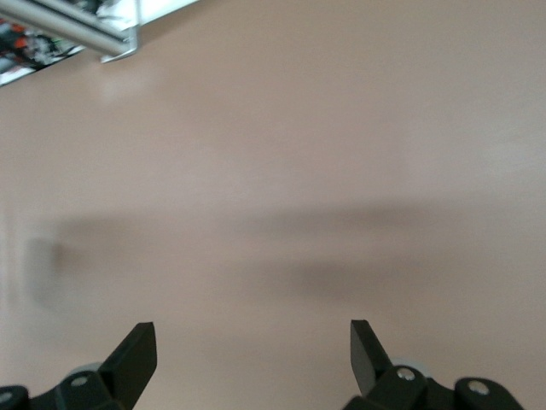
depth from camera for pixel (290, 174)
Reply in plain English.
Pixel (290, 174) sits 38.4 cm from the camera.
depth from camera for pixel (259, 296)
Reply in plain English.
Pixel (259, 296) sits 40.9 cm from the camera.
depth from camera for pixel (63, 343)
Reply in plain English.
Pixel (63, 343) sits 59.8 cm from the camera.
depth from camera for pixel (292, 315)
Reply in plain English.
Pixel (292, 315) sits 38.9 cm from the camera.
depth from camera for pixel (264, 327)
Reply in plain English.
Pixel (264, 327) sits 40.7 cm from the camera.
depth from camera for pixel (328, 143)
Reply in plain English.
Pixel (328, 143) sits 36.1 cm from the camera.
